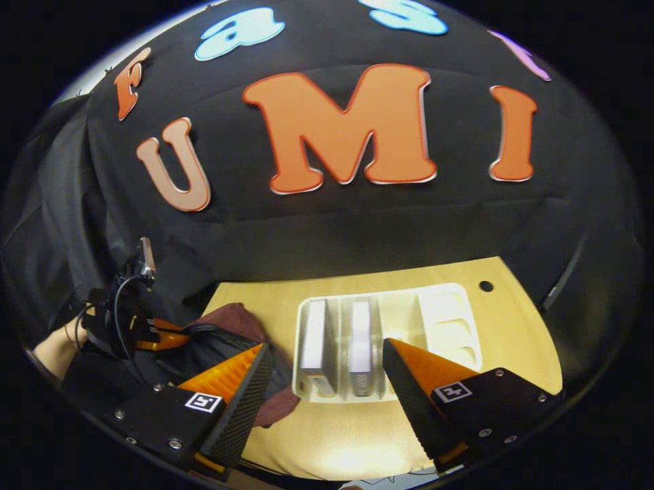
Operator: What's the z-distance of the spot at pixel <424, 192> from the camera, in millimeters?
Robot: 456 millimeters.
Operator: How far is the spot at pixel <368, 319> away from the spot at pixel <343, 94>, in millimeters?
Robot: 448 millimeters.
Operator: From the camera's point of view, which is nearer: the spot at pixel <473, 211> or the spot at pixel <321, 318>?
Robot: The spot at pixel <321, 318>.
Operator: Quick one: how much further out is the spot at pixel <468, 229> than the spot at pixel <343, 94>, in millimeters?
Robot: 224 millimeters.
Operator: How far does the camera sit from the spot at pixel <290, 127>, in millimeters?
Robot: 366 millimeters.
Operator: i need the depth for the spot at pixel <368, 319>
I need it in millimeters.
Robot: 330 millimeters.
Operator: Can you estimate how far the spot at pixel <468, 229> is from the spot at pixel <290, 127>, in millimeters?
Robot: 541 millimeters.
